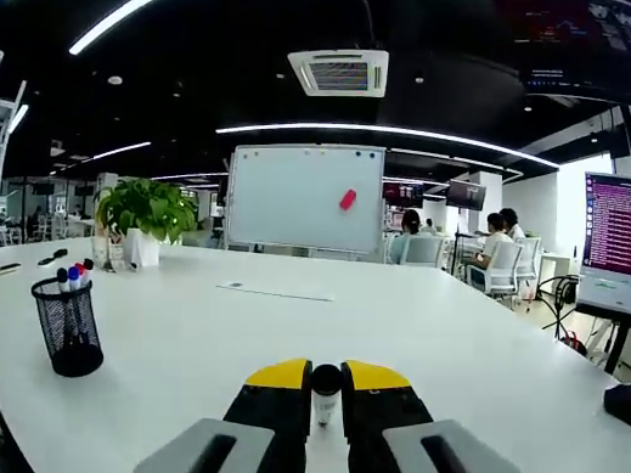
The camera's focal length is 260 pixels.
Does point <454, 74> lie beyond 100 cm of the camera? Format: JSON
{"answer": true}

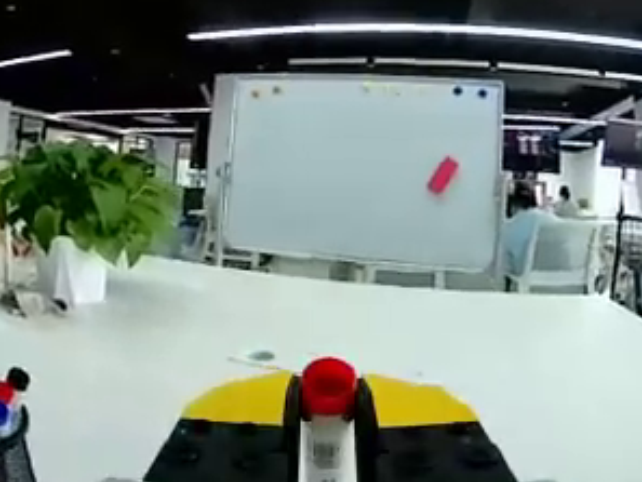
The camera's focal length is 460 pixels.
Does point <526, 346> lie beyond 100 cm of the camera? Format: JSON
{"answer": false}

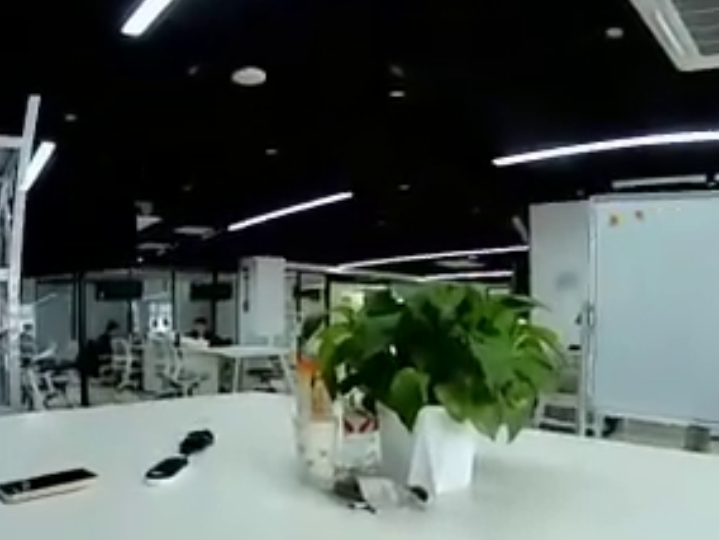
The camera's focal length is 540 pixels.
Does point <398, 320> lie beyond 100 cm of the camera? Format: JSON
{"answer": false}

